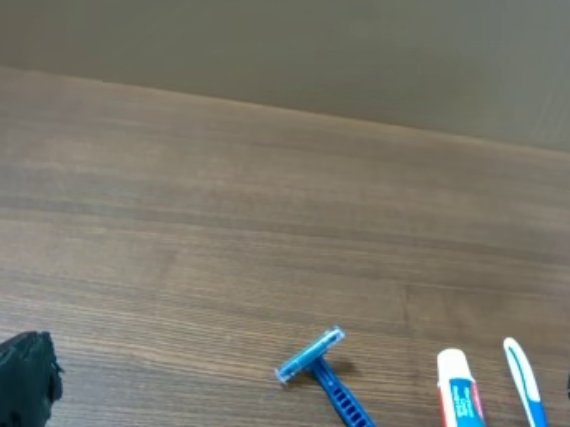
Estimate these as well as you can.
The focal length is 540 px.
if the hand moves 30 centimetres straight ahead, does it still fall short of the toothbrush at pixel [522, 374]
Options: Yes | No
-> No
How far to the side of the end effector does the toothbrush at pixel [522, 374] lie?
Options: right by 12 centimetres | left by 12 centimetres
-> right by 12 centimetres
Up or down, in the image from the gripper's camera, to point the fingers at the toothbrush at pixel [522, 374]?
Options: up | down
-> down
